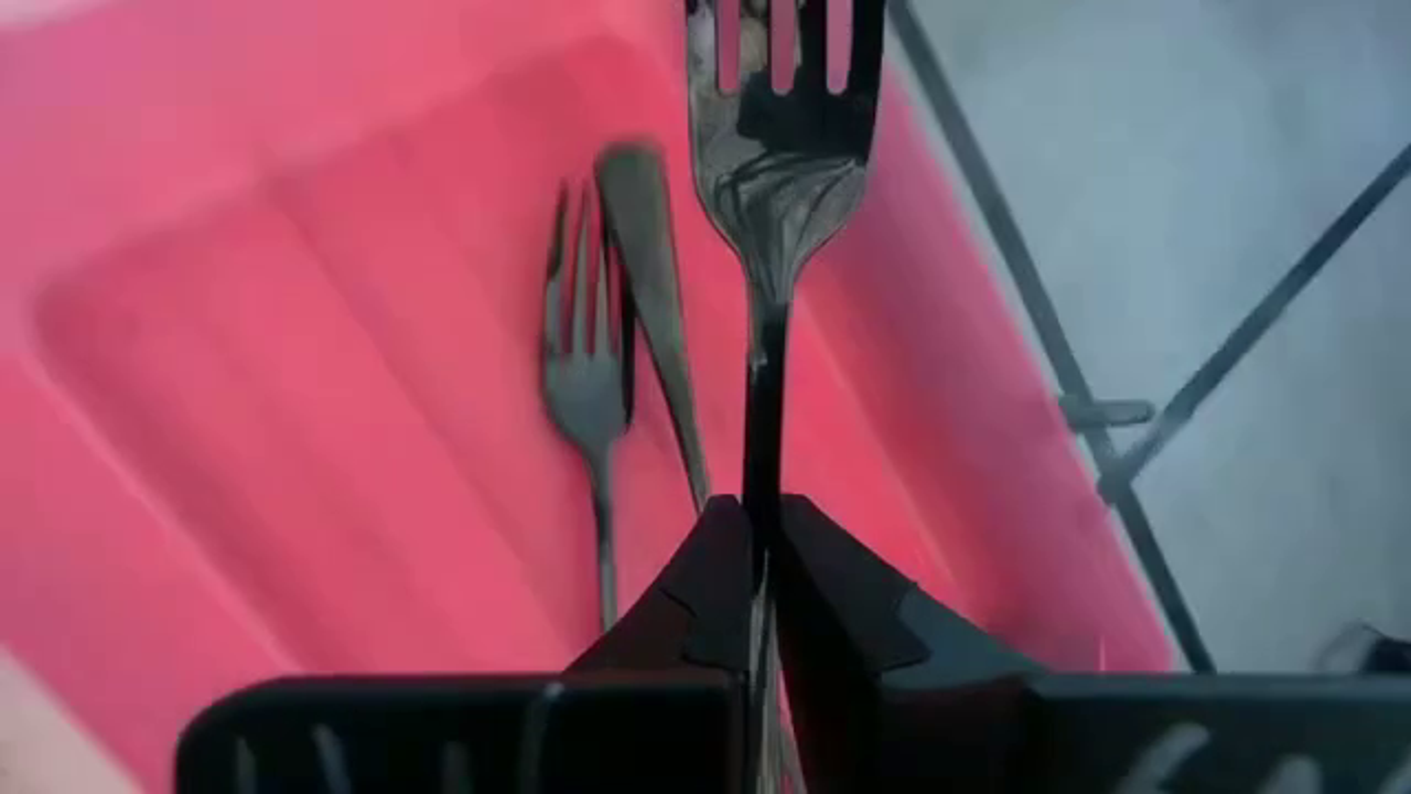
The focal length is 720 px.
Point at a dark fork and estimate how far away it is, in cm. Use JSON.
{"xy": [585, 398], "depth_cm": 19.7}
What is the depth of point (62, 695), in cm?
14.7
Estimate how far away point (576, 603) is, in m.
0.194
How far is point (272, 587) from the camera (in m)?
0.165
